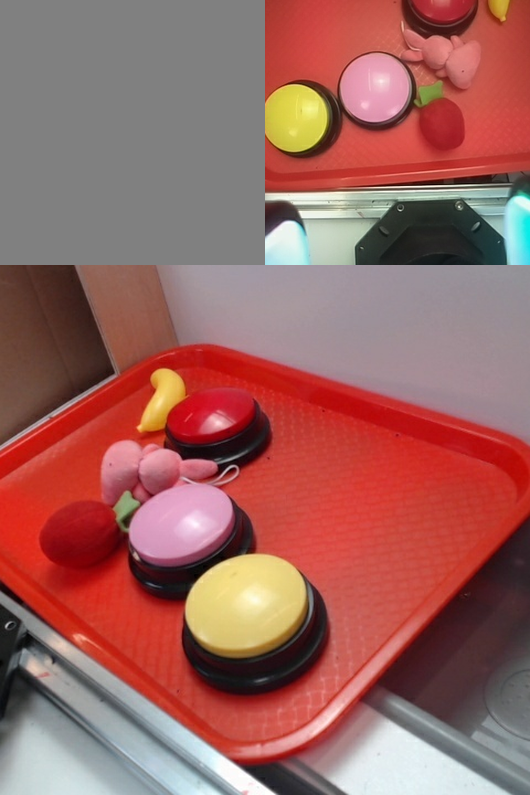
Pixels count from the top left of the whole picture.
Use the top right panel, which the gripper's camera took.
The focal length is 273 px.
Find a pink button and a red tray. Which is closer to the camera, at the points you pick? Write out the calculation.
Pink button: at (375, 87), depth ≈ 27.9 cm
Red tray: at (520, 20), depth ≈ 32.0 cm
Depths: 27.9 < 32.0
Answer: pink button
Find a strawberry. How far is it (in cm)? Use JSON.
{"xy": [442, 121], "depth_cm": 27.8}
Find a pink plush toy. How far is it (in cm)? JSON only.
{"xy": [447, 57], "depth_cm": 28.5}
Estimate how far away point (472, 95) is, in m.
0.313
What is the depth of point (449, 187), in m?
0.299
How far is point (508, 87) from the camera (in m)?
0.315
